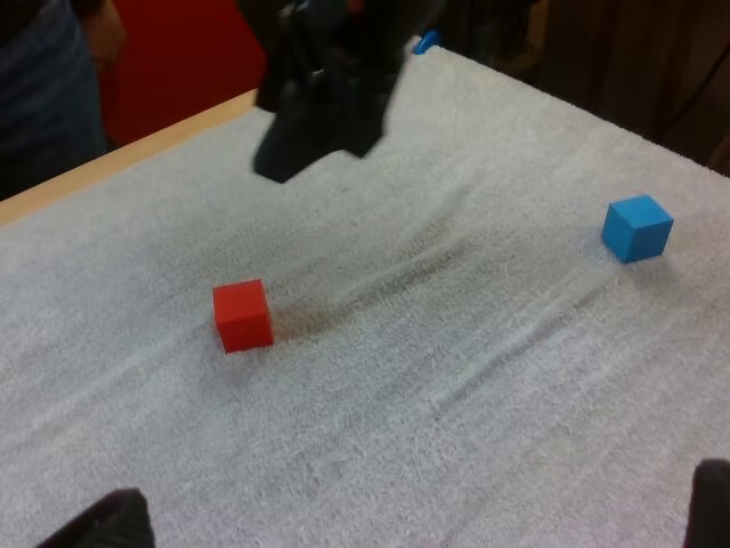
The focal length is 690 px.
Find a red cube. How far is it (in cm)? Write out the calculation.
Location: (242, 315)
Edge pixels: (213, 321), (270, 311)
Span in the image = sqrt((270 - 213)^2 + (321 - 311)^2) = 58 px
Actual span: about 4.1 cm
Distance from the camera = focal length * actual span / span in the image = 690 * 4.1 / 58 = 48.8 cm
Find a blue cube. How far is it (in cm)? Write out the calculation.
Location: (635, 227)
Edge pixels: (601, 237), (673, 220)
Span in the image = sqrt((673 - 601)^2 + (237 - 220)^2) = 74 px
Actual span: about 6.1 cm
Distance from the camera = focal length * actual span / span in the image = 690 * 6.1 / 74 = 56.9 cm
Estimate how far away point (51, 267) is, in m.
0.63
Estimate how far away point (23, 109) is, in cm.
74.8
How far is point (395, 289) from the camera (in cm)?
59.5
